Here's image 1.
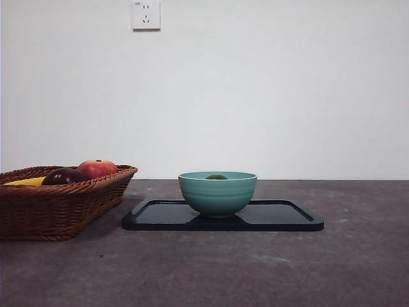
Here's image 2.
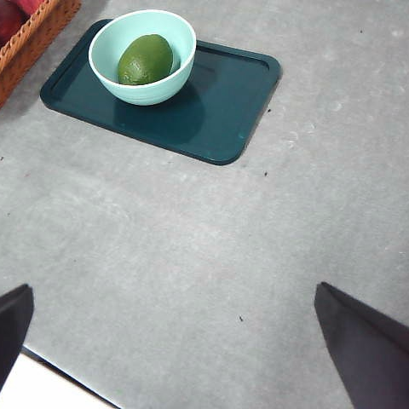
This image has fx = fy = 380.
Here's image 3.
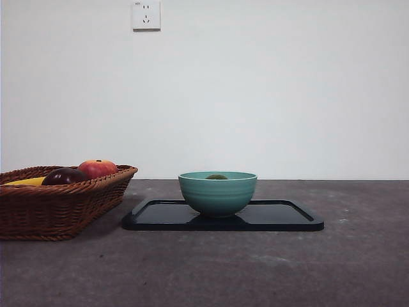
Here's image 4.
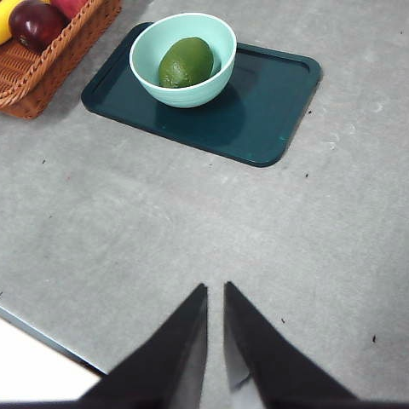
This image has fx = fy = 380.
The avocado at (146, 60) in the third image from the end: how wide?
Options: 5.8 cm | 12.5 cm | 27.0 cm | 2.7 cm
5.8 cm
